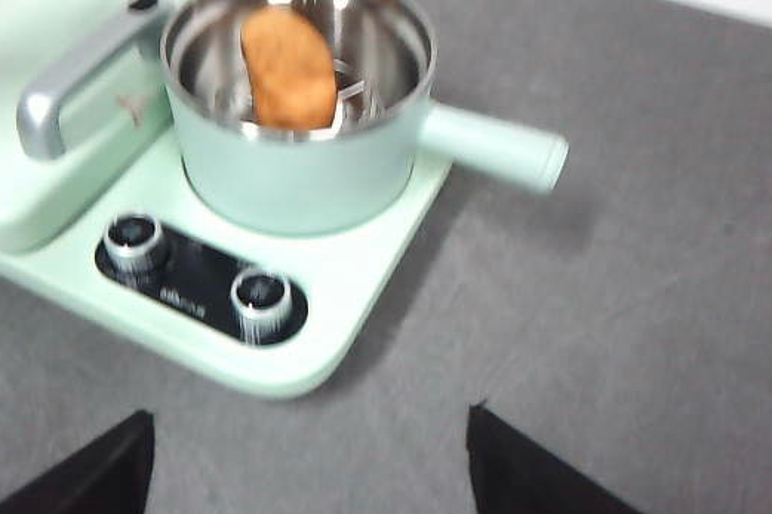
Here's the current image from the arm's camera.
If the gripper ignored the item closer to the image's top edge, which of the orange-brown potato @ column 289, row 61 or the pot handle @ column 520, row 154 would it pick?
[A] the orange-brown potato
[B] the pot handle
B
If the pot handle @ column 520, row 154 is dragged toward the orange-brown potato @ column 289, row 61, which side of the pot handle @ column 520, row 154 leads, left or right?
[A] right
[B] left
B
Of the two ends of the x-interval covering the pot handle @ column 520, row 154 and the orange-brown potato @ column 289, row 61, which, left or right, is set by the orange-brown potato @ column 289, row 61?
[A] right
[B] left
B
